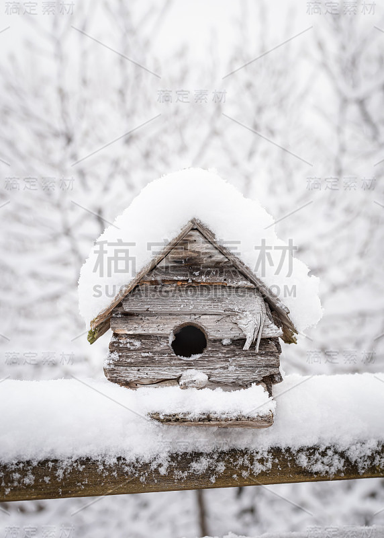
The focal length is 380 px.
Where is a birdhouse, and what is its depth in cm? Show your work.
Pixel: (197, 323)
Endpoints: (108, 307), (293, 341)
Span in the image = √((293 − 108)² + (341 − 307)²) = 188 px
Real span ≈ 18.5 cm
Depth = focal length × real span / span in the image = 380 × 18.5 / 188 = 37.4 cm
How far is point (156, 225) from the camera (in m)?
0.36
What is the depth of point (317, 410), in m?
0.39
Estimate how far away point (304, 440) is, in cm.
36.9
